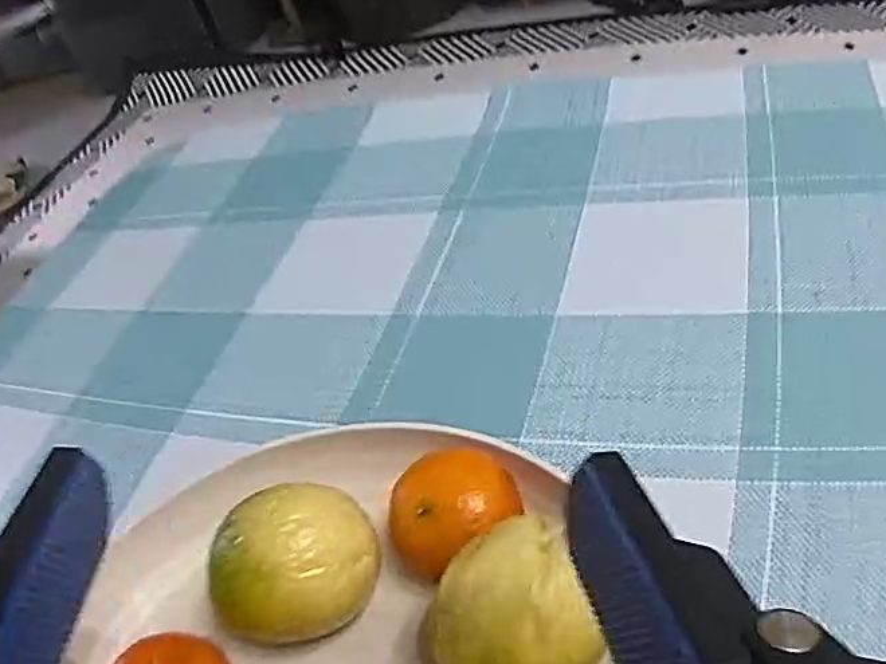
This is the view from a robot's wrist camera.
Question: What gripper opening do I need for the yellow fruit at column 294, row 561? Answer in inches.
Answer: I'd estimate 1.9 inches.

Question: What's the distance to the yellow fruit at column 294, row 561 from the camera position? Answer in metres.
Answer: Approximately 0.214 metres.

